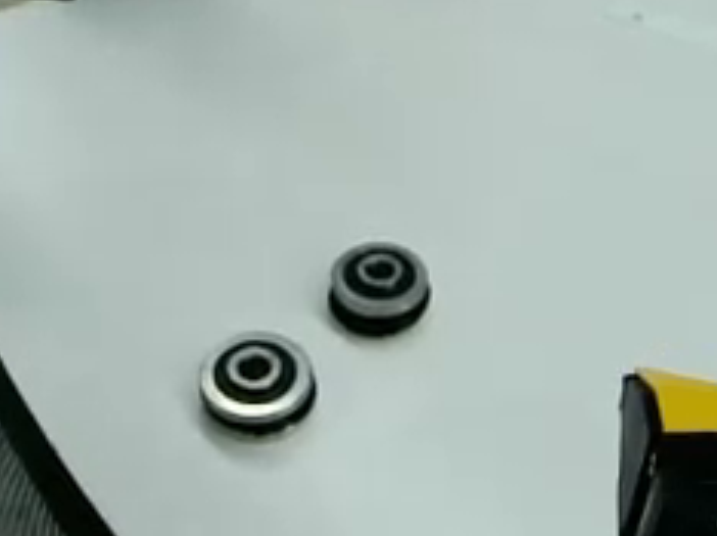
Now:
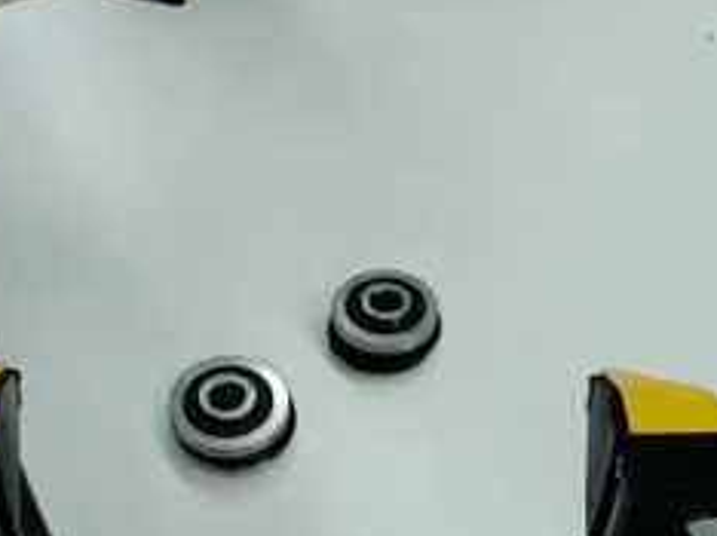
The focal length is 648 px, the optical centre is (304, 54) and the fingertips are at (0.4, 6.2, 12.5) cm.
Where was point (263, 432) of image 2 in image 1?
[288, 399]
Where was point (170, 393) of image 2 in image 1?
[199, 367]
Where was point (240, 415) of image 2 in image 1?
[267, 384]
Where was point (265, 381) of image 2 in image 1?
[287, 353]
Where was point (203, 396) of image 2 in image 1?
[232, 368]
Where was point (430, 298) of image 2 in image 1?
[418, 265]
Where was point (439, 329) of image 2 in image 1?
[429, 292]
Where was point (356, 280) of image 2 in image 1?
[352, 253]
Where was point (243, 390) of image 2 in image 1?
[268, 362]
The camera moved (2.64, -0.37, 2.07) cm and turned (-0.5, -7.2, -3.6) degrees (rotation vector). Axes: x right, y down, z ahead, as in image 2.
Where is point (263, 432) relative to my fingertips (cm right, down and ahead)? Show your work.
Match in image 1: (288, 399)
Lens distortion: large, but it has little effect on this depth
Corrected for the turn = (288, 399) rotated by (0.5, 7.2, 3.6) degrees = (348, 394)
Shift in x = 348 - 263 = 85 px
Pixels from centre = 348 - 304 = 44 px
Depth = (focal length · move right - pixels from centre · move ahead) / shift = (648 · 2.64 - 44 · 2.07) / 85 = (1710.72 - 91.08) / 85 = 1619.64 / 85 = 19.1 cm
Right of the camera ≈ -1.4 cm
Down from the camera ≈ 12.7 cm
Offset = (right, down, depth) - fingertips = (-1.4, 12.7, 19.1) - (0.4, 6.2, 12.5) = (-1.8, 6.5, 6.6) cm
Would closing now pinch that exact spot? no
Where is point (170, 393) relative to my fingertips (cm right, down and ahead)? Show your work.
Match in image 1: (199, 367)
Lens distortion: large, but it has little effect on this depth
Corrected for the turn = (199, 367) rotated by (0.5, 7.2, 3.6) degrees = (263, 351)
Shift in x = 263 - 170 = 93 px
Pixels from centre = 263 - 304 = -41 px
Depth = (focal length · move right - pixels from centre · move ahead) / shift = (648 · 2.64 - (-41) · 2.07) / 93 = (1710.72 - (-84.87)) / 93 = 1795.59 / 93 = 19.3 cm
Right of the camera ≈ -4.5 cm
Down from the camera ≈ 11.4 cm
Offset = (right, down, depth) - fingertips = (-4.5, 11.4, 19.3) - (0.4, 6.2, 12.5) = (-4.9, 5.2, 6.8) cm
Would closing now pinch that exact spot? no
